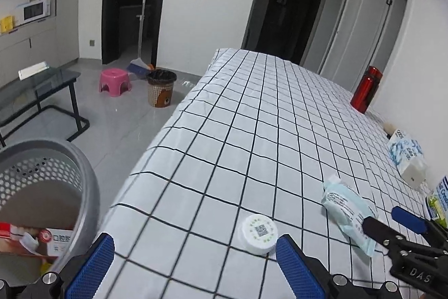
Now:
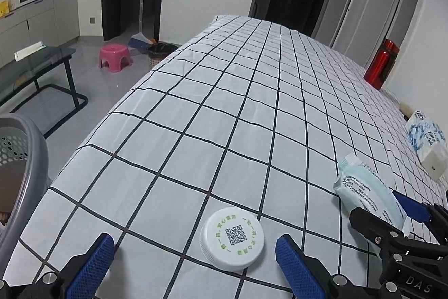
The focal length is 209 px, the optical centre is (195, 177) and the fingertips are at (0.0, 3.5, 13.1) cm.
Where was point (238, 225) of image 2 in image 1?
[262, 224]
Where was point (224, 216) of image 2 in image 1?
[253, 220]
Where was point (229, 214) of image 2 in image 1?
[255, 218]
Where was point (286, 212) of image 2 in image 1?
[289, 217]
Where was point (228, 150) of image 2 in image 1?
[247, 177]
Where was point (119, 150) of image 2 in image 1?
[173, 176]
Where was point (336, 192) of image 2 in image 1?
[323, 204]
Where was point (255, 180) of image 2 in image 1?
[268, 197]
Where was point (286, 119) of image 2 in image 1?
[285, 151]
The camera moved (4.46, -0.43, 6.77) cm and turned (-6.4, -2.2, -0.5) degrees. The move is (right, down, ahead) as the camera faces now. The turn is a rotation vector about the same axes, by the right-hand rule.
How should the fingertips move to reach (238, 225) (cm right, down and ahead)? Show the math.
Same point in image 1: (262, 224)
Lens distortion: too large to triangulate
Depth by eye ≈ 12.2 cm
Right of the camera = (x - centre x) * depth / focal length = (238 - 195) * 12.2 / 209 = 2.5 cm
Down from the camera = (y - centre y) * depth / focal length = (225 - 177) * 12.2 / 209 = 2.8 cm
Offset = (right, down, depth) - fingertips = (2.5, 2.8, 12.2) - (0.0, 3.5, 13.1) = (2.5, -0.7, -0.9) cm
If I closed now, would that point be between the fingertips? maybe
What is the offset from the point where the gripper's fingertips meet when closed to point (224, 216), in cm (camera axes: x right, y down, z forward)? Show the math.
Same point in image 1: (253, 220)
Lens distortion: too large to triangulate
Depth by eye ≈ 12.4 cm
Right of the camera = (x - centre x) * depth / focal length = (224 - 195) * 12.4 / 209 = 1.7 cm
Down from the camera = (y - centre y) * depth / focal length = (216 - 177) * 12.4 / 209 = 2.3 cm
Offset = (right, down, depth) - fingertips = (1.7, 2.3, 12.4) - (0.0, 3.5, 13.1) = (1.7, -1.2, -0.7) cm
If I closed now, would that point be between the fingertips? maybe
